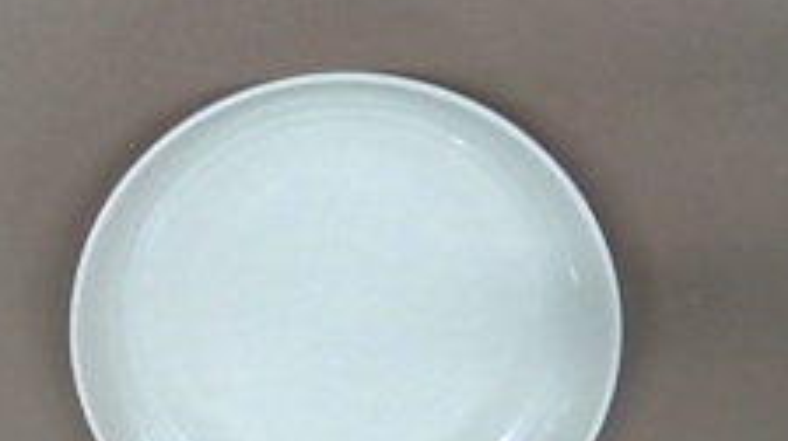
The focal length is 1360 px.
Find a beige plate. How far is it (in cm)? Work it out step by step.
Pixel: (344, 327)
Edge pixels: (68, 330), (621, 330)
Size in pixels = 621 - 68 = 553 px
Real size ≈ 19.9 cm
Depth = focal length × real size / size in pixels = 1360 × 19.9 / 553 = 48.9 cm
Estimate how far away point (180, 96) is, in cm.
48.7
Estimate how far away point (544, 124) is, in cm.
48.8
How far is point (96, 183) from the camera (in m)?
0.497
